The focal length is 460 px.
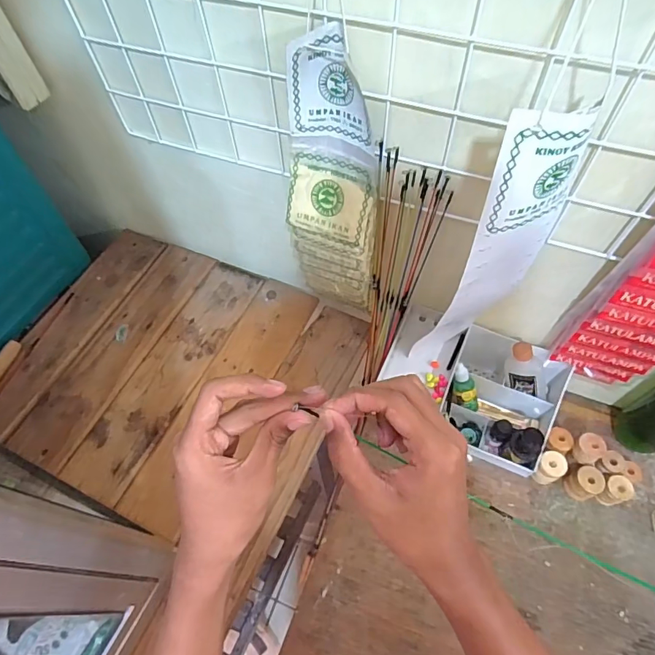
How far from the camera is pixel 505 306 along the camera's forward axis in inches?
23.02

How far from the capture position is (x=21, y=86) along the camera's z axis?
0.530 meters

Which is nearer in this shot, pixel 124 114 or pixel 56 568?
pixel 56 568

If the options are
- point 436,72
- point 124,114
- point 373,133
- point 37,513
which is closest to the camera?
point 37,513

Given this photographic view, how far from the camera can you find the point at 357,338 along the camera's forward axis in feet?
2.136

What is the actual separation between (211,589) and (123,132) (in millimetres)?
544

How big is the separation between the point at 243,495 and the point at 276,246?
0.414 meters

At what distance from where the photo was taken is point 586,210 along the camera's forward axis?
1.392 ft

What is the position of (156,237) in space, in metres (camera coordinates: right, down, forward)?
(-0.285, -0.149, 0.762)

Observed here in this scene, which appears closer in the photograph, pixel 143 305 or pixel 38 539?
pixel 38 539

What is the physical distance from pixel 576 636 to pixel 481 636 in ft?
1.199

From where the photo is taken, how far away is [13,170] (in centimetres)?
58.5

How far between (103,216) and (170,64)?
37.8 centimetres

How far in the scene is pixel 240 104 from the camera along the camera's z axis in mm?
480

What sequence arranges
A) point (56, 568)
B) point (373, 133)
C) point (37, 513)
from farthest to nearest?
point (373, 133) → point (56, 568) → point (37, 513)

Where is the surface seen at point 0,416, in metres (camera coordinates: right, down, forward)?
(-0.437, 0.119, 0.613)

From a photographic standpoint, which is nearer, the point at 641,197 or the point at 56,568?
the point at 56,568

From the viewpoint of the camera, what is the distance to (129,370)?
63.7 centimetres

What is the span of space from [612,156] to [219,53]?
1.192 feet

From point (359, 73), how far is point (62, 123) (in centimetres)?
45.0

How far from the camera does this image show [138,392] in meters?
0.619

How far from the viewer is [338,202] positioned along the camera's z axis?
0.487 metres

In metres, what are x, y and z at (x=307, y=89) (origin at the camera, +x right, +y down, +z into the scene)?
(-0.018, -0.216, 0.416)
